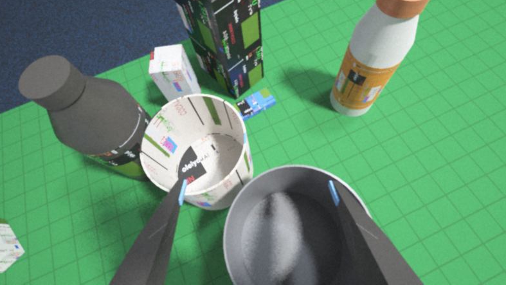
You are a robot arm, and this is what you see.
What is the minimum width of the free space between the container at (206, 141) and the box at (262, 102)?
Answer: 1.1 centimeters
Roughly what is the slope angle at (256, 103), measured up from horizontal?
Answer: 0 degrees
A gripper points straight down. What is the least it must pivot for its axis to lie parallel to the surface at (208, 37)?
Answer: 0 degrees
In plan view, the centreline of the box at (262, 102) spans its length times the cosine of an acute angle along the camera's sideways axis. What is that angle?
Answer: 30 degrees
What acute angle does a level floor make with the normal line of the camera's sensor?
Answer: 68 degrees
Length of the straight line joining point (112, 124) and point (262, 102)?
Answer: 15.0 centimeters
